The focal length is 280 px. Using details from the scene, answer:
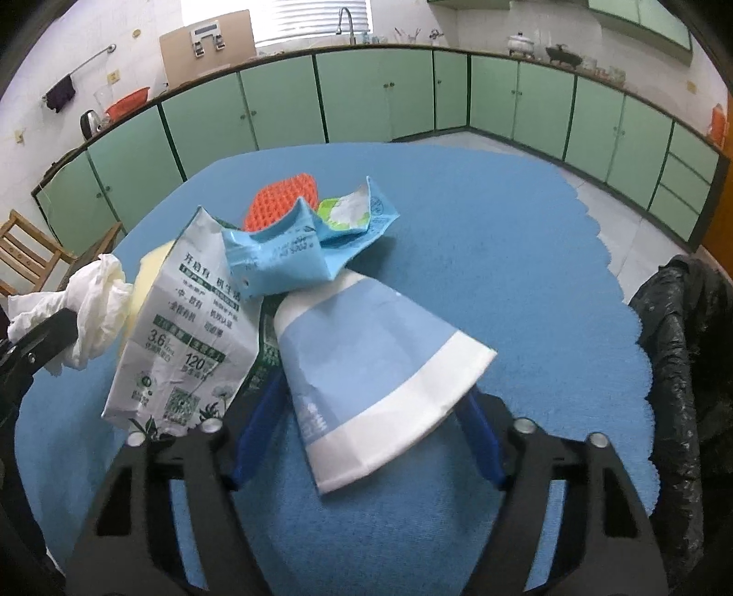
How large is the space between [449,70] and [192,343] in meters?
2.380

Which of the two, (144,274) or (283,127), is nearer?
(144,274)

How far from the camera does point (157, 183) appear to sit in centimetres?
104.2

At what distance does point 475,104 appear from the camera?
5.858 ft

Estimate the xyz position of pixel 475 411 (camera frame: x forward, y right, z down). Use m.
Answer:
(0.084, 0.036, 0.037)

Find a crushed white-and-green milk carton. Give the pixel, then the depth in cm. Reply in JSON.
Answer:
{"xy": [183, 330], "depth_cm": 8.9}

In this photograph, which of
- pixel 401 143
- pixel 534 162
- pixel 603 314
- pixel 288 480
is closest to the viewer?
pixel 288 480

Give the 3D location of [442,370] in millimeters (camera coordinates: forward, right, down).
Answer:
(95, 26, 25)

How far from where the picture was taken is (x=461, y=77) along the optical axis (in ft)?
5.335

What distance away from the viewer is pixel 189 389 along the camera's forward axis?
9.5 centimetres

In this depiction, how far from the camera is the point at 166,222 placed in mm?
283

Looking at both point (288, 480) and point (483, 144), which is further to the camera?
point (483, 144)

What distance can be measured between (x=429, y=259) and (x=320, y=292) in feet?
0.319

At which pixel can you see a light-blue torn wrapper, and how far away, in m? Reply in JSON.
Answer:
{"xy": [284, 257], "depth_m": 0.100}

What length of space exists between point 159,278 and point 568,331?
0.666 ft

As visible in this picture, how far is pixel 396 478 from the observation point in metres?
0.099

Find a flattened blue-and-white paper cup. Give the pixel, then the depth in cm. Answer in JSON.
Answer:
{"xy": [367, 344], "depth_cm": 10.2}

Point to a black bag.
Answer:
(682, 344)

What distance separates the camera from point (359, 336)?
0.339 ft

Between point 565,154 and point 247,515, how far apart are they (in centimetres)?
224.2

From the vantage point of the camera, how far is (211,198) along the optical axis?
0.303m

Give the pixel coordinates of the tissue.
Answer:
(92,312)
